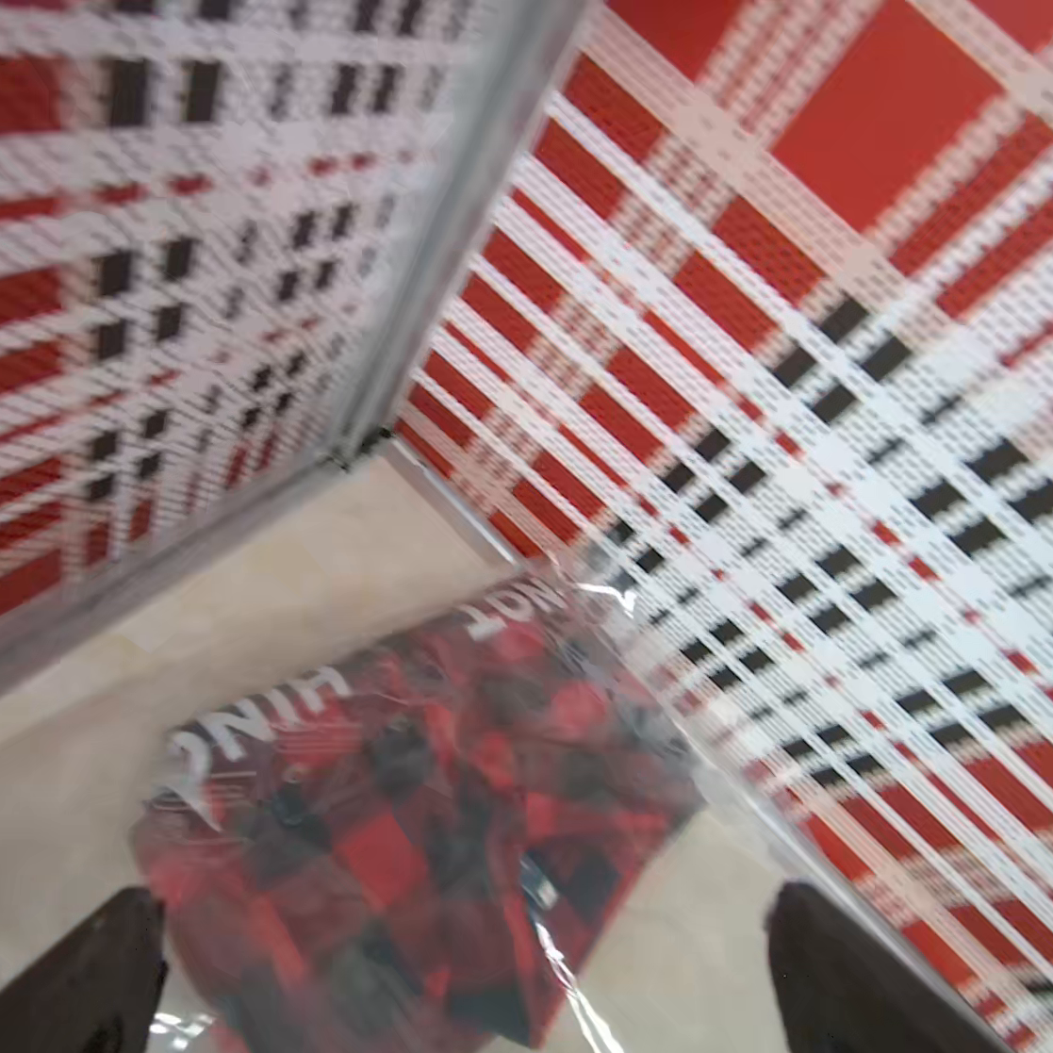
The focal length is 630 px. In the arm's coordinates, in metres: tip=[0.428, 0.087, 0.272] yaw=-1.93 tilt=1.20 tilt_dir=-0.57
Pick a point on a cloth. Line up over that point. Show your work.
Cloth: pixel (443, 807)
Where the gripper would land: (180, 1041)
Offset right in the image ≈ 0.123 m
Offset up in the image ≈ 0.111 m
Image right, in the arm's axes = (cos(yaw), sin(yaw)) = (cos(-1.93), sin(-1.93)) = (-0.352, -0.936)
Image up, in the arm's axes = (-sin(yaw), cos(yaw)) = (0.936, -0.352)
Move = offset right × image right + offset up × image up = 0.123 × (-0.352, -0.936) + 0.111 × (0.936, -0.352) = (0.061, -0.154) m
New position = tip + move = (0.428, 0.087) + (0.061, -0.154) = (0.489, -0.067) m
Length of the move = √(0.061² + (-0.154)²) = 0.166 m
Lined up already (within 0.02 m)? 0.166 ≥ 0.02, so no
